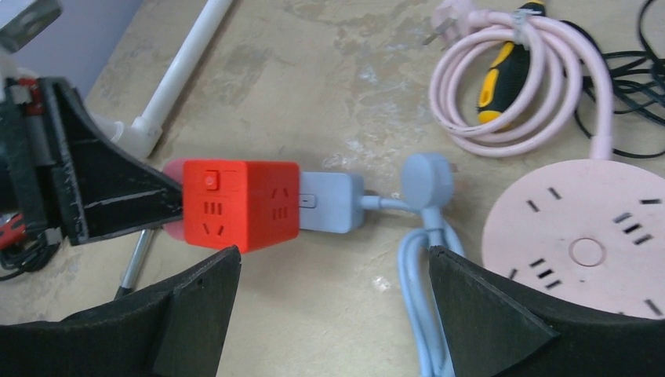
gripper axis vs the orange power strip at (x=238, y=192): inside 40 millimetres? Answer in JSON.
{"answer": false}
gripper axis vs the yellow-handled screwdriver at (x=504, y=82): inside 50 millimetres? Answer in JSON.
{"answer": false}
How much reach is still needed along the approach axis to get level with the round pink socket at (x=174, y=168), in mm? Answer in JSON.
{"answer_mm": 106}
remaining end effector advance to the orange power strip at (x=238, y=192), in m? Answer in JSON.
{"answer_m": 0.062}
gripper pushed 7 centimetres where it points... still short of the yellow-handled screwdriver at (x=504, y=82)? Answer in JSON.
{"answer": true}
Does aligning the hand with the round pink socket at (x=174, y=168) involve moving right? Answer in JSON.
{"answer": false}
